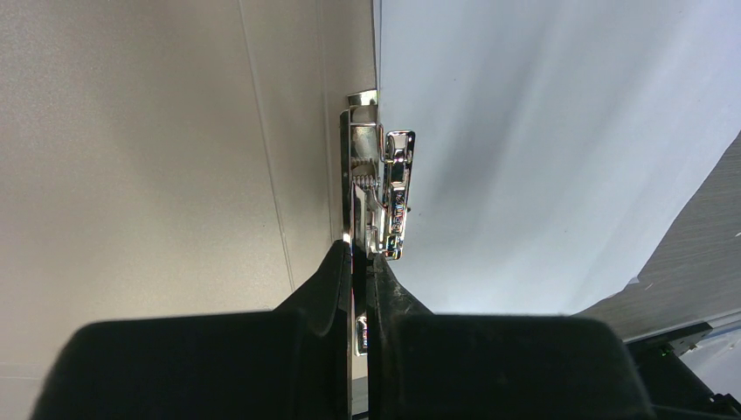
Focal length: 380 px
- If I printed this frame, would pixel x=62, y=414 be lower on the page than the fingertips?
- Yes.
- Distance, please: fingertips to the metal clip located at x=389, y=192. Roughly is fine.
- 0.03 meters.
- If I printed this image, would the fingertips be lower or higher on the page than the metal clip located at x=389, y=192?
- Lower.
